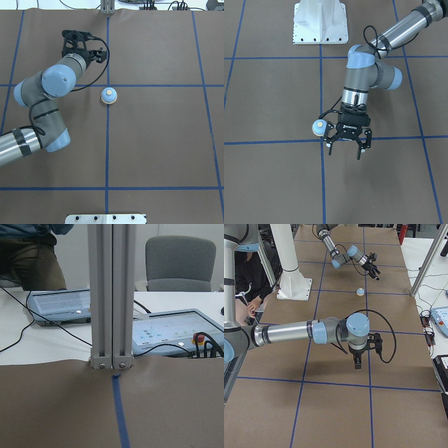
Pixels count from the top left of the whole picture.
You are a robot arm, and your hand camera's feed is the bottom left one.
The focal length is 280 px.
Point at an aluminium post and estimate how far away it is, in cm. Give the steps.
Position in the image: (110, 291)
Endpoints: (90, 294), (133, 294)
Size in pixels = 133 - 90 = 43 px
Actual size ~ 6.2 cm
Depth = focal length * actual size / size in pixels = 280 * 6.2 / 43 = 40.4 cm
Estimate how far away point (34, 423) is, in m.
0.35
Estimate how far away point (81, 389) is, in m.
0.41
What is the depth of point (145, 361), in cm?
48.5
